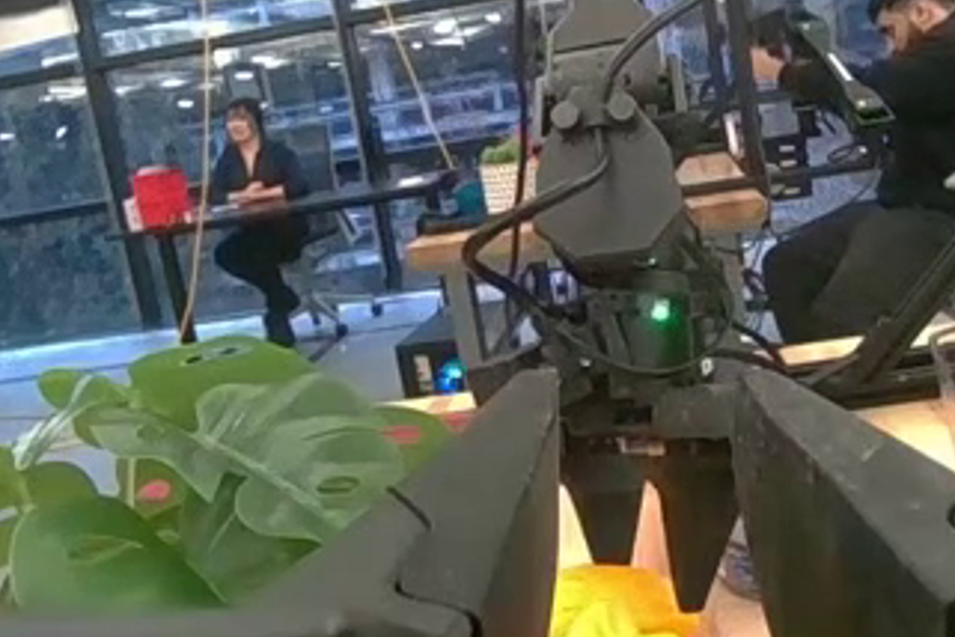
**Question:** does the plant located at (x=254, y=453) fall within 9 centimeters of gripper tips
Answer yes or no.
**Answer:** No.

